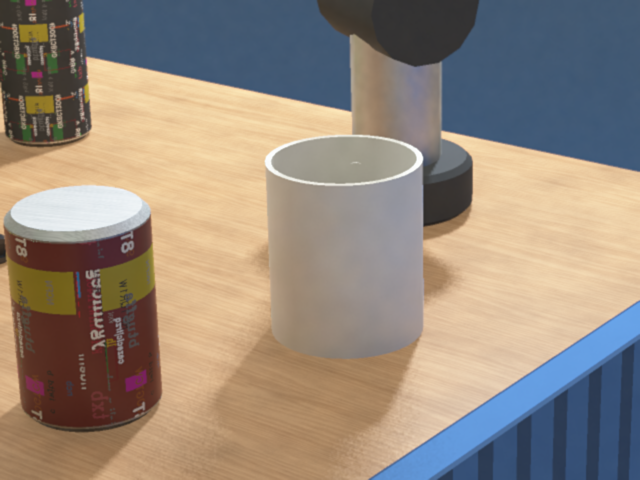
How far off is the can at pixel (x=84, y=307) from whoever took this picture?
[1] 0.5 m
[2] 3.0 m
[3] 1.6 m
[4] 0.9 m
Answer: 4
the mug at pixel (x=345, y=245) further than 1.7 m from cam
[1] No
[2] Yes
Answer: 1
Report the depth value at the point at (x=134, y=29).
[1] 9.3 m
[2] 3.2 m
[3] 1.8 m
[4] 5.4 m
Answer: 4
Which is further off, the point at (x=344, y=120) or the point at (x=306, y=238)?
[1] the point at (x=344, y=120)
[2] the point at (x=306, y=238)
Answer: 1
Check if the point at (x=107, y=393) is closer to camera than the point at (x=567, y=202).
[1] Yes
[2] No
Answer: 1
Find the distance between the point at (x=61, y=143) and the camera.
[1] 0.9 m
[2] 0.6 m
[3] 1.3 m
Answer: 3
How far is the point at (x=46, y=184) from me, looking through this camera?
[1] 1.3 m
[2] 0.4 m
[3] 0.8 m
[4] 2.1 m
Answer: 1
